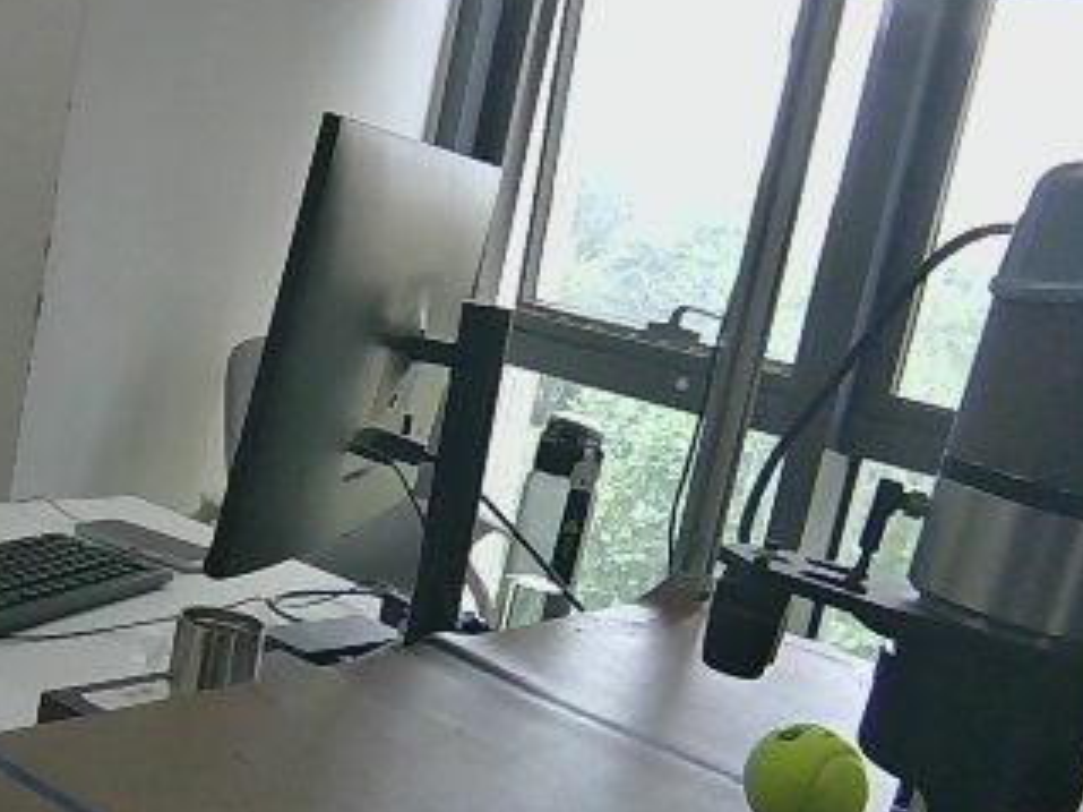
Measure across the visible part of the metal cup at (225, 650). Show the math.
Real span ≈ 5.6 cm
Edge pixels: (171, 650), (259, 650)
Apparent span = 259 − 171 = 88 px
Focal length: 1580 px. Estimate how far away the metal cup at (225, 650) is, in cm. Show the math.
Depth = focal length × real span ÷ apparent span = 1580 × 5.6 ÷ 88 = 100.5 cm
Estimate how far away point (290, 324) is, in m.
1.03
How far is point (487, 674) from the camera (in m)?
1.08
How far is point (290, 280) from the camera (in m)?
1.03
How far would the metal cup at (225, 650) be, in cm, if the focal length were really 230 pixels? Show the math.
Depth = focal length × real span ÷ apparent span = 230 × 5.6 ÷ 88 = 14.6 cm
